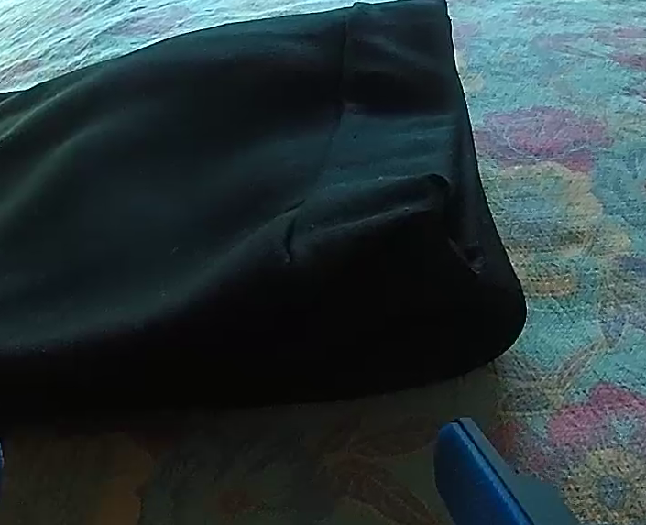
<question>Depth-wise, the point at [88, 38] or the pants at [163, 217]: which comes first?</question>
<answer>The pants at [163, 217].</answer>
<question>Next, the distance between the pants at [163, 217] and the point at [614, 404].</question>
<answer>16.8 centimetres.</answer>
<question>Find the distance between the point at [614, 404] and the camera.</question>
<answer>16.4 centimetres.</answer>
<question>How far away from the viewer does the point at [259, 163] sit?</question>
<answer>20.6 centimetres.</answer>
